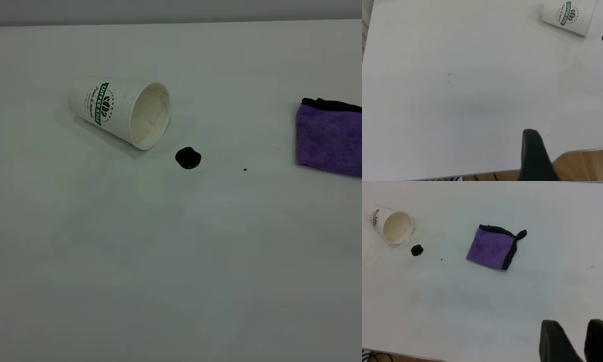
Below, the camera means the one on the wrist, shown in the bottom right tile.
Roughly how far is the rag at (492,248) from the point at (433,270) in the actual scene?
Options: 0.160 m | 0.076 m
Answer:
0.160 m
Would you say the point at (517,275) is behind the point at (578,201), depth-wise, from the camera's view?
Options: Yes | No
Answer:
No
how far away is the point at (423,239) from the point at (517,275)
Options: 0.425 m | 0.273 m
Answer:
0.273 m
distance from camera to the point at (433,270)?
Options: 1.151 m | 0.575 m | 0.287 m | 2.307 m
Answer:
0.575 m
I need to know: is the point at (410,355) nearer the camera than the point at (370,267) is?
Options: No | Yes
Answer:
Yes
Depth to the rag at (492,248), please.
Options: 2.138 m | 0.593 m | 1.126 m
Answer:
0.593 m
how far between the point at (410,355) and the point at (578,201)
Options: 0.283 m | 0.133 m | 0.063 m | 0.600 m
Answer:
0.600 m
